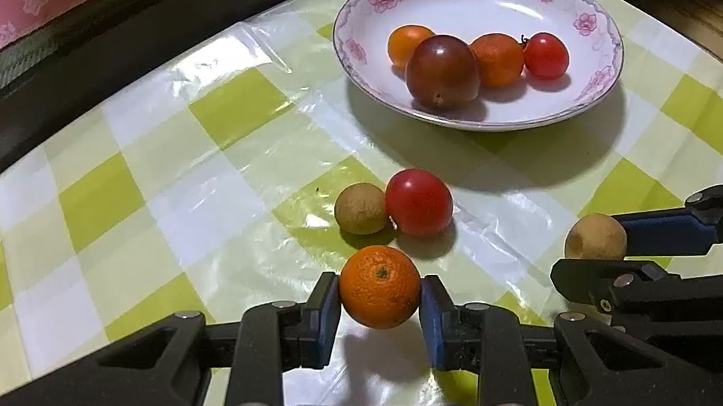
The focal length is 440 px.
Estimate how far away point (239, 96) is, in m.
0.280
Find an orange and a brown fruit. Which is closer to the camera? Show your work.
Orange: pixel (379, 287), depth ≈ 14.3 cm
Brown fruit: pixel (360, 209), depth ≈ 20.0 cm
Comparison: 14.3 < 20.0
Answer: orange
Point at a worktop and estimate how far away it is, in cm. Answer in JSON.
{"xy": [80, 197], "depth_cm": 23.7}
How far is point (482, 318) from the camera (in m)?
0.105
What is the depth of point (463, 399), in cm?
16.1
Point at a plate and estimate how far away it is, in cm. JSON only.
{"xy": [601, 66], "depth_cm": 23.7}
